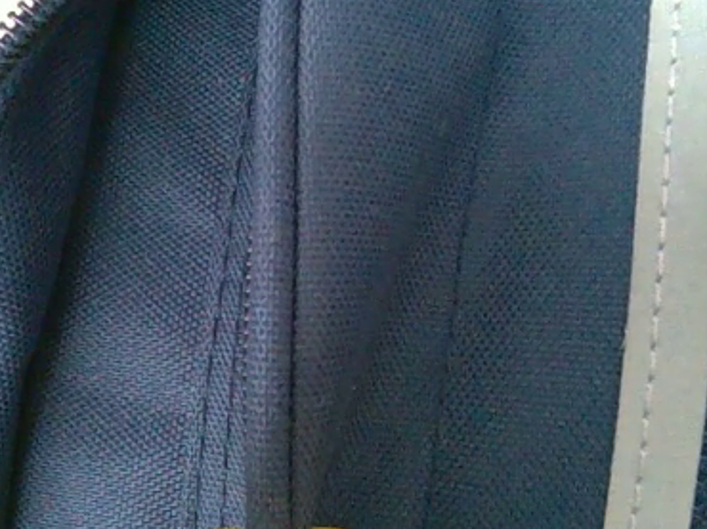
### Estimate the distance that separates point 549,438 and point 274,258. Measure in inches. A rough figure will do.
2in

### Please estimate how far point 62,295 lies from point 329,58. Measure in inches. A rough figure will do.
2in

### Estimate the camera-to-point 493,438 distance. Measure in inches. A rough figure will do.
4in

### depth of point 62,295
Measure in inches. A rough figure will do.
4in

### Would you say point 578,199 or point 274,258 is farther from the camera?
point 578,199

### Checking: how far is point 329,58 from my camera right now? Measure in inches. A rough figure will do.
3in

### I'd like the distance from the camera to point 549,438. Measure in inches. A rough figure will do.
4in

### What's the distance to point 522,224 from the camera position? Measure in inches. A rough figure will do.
4in

